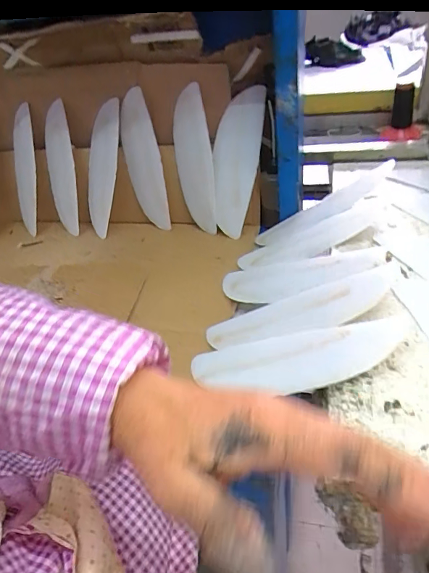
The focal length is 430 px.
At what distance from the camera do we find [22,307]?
25.7cm

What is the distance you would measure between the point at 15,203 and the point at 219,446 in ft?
2.519

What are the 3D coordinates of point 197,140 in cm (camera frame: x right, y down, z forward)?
(-2.8, -24.1, 70.6)

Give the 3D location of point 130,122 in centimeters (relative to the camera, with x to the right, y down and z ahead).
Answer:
(-14.1, -27.5, 71.9)

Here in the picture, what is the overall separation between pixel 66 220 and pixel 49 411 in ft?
2.015

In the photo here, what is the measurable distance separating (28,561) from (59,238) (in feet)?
1.748

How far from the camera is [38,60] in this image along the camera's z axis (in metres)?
0.663

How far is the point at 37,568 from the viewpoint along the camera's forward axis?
1.061 feet

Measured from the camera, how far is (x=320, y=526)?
0.953 m

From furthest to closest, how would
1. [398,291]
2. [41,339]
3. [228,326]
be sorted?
[228,326]
[398,291]
[41,339]

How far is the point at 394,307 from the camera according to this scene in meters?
0.405

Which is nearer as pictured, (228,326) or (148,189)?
(228,326)

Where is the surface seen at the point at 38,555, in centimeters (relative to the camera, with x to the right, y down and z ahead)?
(-13.8, 21.2, 33.7)

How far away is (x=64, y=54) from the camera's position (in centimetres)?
63.7

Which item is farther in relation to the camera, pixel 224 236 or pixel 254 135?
pixel 254 135

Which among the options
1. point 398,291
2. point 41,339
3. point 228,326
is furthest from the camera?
point 228,326

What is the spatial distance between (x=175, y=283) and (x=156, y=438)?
425 millimetres

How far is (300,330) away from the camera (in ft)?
1.396

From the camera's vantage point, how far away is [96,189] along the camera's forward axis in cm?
78.1

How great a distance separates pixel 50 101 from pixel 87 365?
0.635 m

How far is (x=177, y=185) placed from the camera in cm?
73.3

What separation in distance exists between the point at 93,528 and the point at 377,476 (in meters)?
0.287

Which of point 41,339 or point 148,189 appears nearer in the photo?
point 41,339
